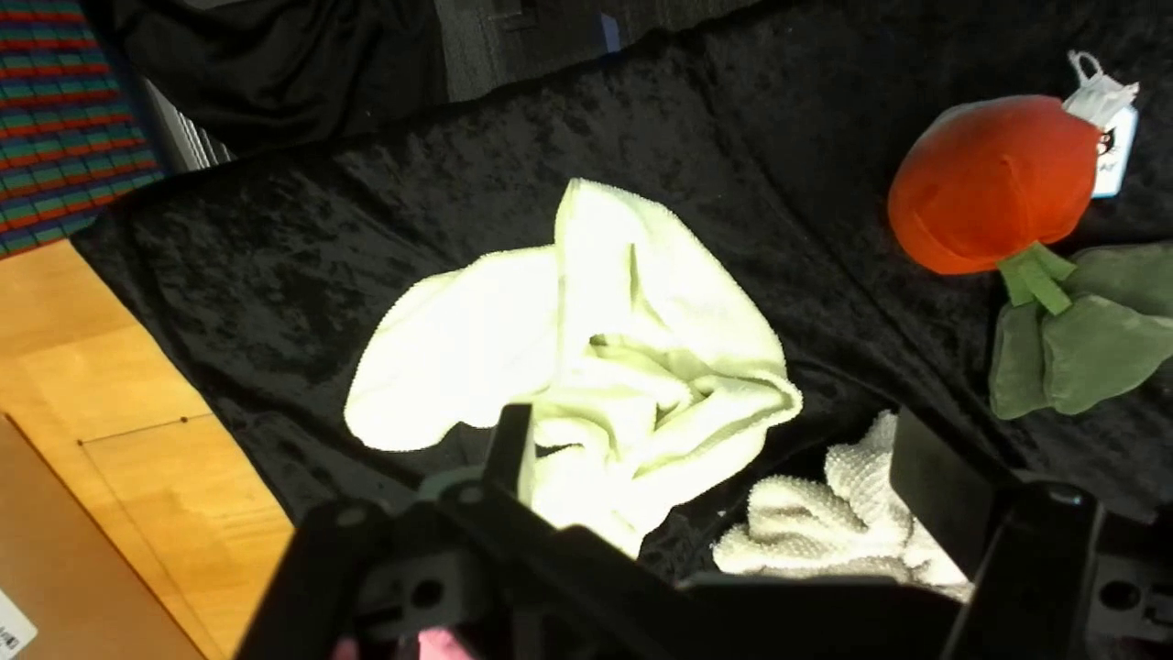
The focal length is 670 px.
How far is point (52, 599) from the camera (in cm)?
51.4
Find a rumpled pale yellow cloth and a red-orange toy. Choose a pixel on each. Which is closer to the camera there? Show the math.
Rumpled pale yellow cloth: at (586, 366), depth ~ 37.2 cm
Red-orange toy: at (1009, 202), depth ~ 28.2 cm
Comparison: 28.2 < 37.2
Closer: red-orange toy
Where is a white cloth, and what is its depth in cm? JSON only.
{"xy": [834, 522], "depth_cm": 36.2}
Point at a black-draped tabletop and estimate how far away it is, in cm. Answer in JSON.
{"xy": [806, 189], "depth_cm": 35.7}
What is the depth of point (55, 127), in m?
1.125
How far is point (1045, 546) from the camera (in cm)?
9.4
